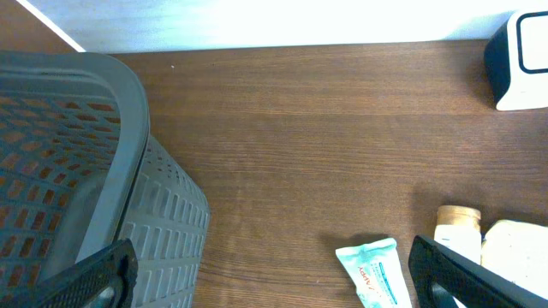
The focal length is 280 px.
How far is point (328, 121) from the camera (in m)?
0.473
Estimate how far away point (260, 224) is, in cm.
42.9
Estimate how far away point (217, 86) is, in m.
0.530
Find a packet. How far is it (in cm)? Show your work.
Pixel: (370, 260)
Opposite edges: (354, 282), (401, 271)
Apparent size = sqrt((401 - 354)**2 + (282 - 271)**2) = 48 px
True size ~ 6.5 cm
Depth = focal length * true size / apparent size = 280 * 6.5 / 48 = 37.9 cm
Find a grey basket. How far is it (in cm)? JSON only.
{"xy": [82, 156], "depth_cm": 41.9}
